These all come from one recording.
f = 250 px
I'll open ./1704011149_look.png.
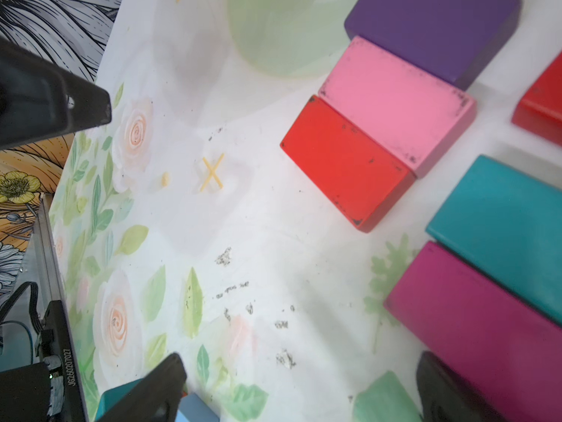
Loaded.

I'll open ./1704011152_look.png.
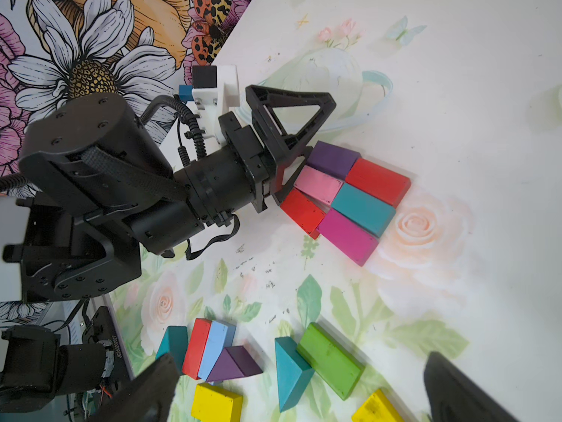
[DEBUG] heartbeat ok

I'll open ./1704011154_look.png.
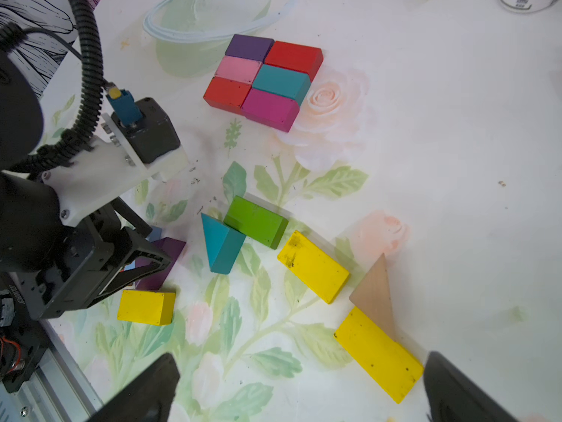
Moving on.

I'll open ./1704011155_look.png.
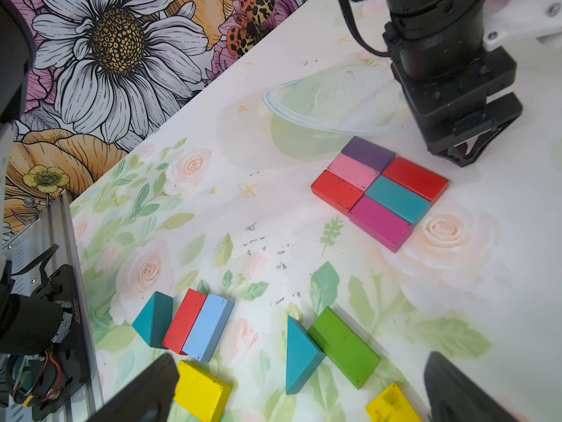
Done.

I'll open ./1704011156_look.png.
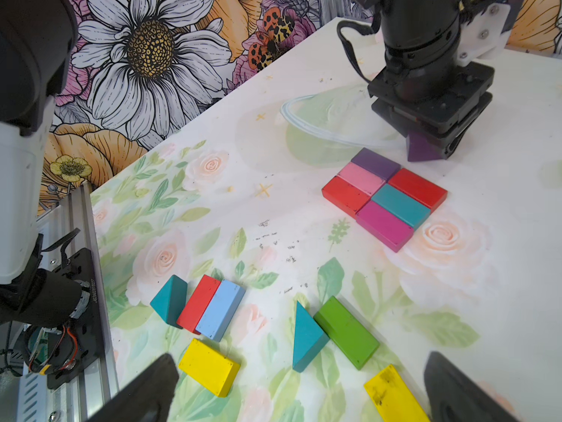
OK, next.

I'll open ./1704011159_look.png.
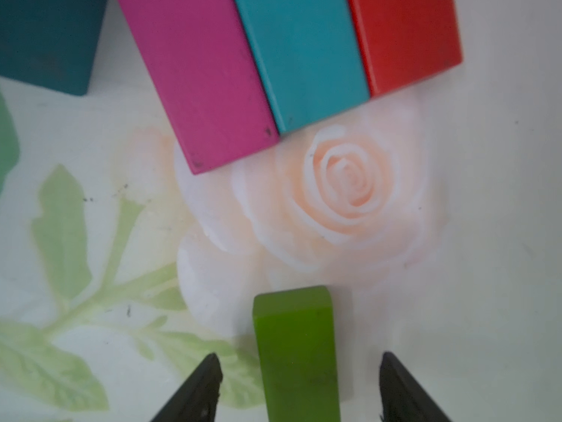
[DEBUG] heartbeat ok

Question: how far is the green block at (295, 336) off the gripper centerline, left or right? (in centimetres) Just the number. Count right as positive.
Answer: -0.2

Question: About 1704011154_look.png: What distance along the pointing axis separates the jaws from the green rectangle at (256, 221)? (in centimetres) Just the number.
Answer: 15.2

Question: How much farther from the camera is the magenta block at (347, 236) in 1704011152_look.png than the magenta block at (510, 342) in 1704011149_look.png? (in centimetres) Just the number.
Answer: 18.3

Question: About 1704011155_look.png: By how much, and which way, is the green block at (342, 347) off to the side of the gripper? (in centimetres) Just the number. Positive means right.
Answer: +3.6

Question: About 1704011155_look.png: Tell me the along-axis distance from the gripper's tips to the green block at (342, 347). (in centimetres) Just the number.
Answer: 8.5

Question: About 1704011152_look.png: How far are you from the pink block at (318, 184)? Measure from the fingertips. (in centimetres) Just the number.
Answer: 21.8

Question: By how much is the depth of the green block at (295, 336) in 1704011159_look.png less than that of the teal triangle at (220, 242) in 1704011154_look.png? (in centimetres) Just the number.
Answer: 13.5

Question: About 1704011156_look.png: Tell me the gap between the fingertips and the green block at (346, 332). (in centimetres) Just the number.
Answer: 15.5

